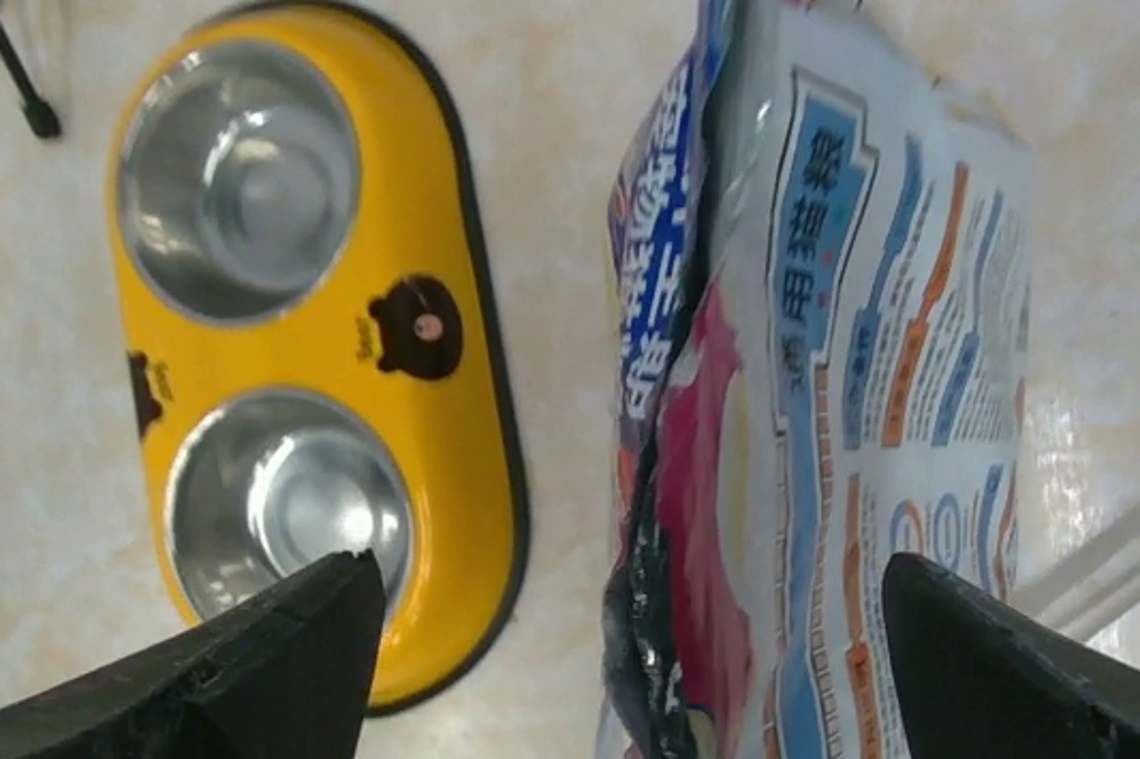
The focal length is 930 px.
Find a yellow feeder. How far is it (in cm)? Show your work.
Position in the image: (291, 206)
Edge pixels: (133, 384), (497, 330)
Apparent span = sqrt((497 - 133)^2 + (384 - 330)^2) = 368 px
Actual span ≈ 18.7 cm
Distance = focal length * actual span / apparent span = 930 * 18.7 / 368 = 47.3 cm
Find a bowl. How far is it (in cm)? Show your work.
Position in the image: (242, 140)
Edge pixels: (227, 320), (249, 39)
Apparent span = sqrt((249 - 227)^2 + (320 - 39)^2) = 282 px
Actual span ≈ 13.7 cm
Distance = focal length * actual span / apparent span = 930 * 13.7 / 282 = 45.2 cm
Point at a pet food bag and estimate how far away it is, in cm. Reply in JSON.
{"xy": [820, 184], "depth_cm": 17.4}
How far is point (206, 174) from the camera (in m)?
0.49
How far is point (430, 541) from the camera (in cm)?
43.5
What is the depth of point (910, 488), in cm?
23.8
